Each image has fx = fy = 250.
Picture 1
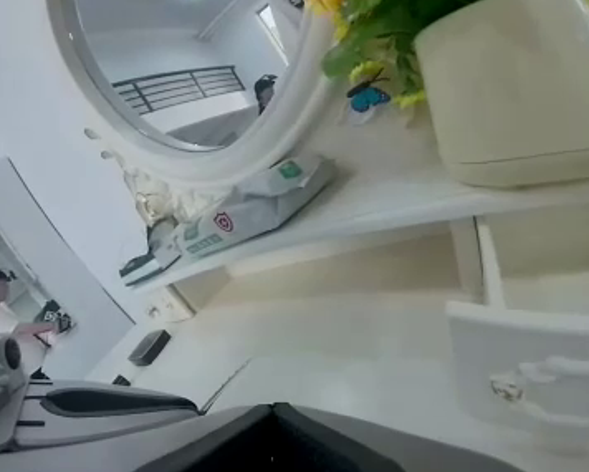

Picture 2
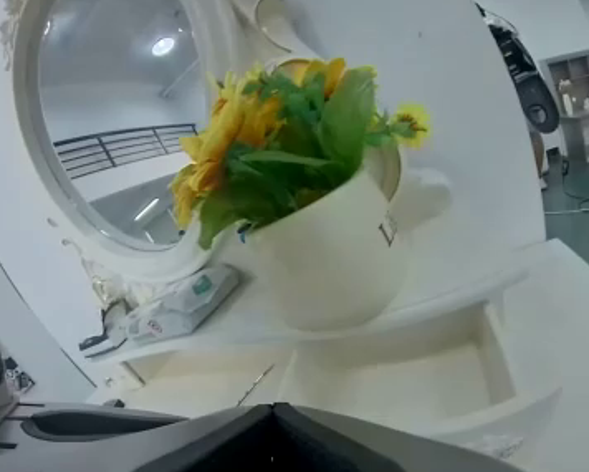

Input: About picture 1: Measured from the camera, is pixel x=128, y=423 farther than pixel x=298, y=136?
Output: no
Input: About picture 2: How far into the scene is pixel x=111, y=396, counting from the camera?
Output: Seen from the camera, pixel x=111, y=396 lies at a depth of 38.1 cm.
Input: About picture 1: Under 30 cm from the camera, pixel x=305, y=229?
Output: yes
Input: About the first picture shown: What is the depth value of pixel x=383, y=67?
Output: Seen from the camera, pixel x=383, y=67 lies at a depth of 18.2 cm.
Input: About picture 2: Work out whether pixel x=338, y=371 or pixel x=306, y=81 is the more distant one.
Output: Looking at pixel x=338, y=371 and pixel x=306, y=81, the one further back is pixel x=338, y=371.
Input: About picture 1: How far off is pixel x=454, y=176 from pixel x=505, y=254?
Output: The vector from pixel x=505, y=254 to pixel x=454, y=176 has a length of 6.0 cm.
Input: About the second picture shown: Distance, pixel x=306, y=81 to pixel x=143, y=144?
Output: The estimated distance from pixel x=143, y=144 to pixel x=306, y=81 is 565.8 cm.
